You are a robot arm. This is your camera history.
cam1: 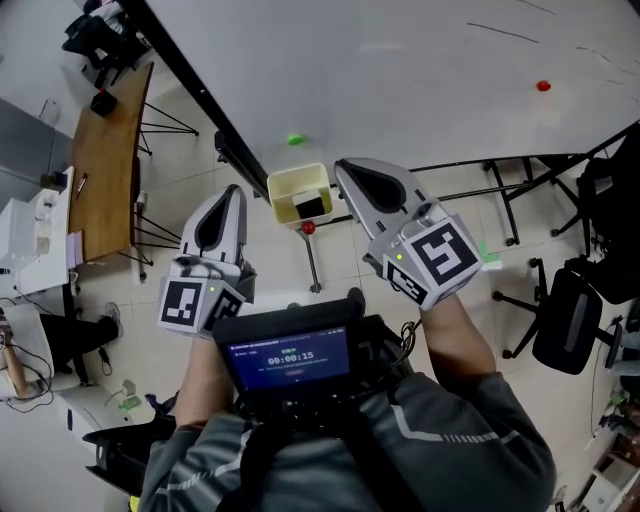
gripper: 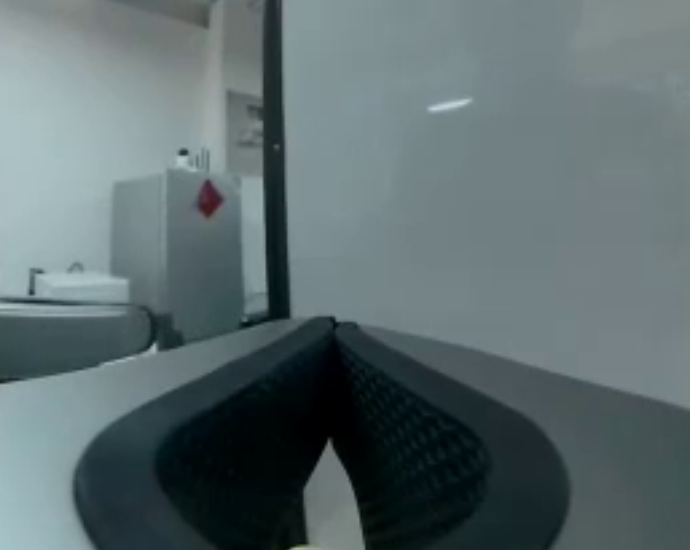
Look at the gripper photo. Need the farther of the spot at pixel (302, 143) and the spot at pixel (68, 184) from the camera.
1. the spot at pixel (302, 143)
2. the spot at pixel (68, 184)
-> 2.
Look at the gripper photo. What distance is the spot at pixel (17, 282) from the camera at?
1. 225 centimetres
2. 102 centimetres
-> 1.
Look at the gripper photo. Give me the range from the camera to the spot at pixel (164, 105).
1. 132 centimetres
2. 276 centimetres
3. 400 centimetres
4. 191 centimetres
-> 2.
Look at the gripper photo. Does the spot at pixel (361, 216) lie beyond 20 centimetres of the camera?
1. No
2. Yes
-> 2.
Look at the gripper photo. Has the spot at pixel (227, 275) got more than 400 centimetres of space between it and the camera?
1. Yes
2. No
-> 2.
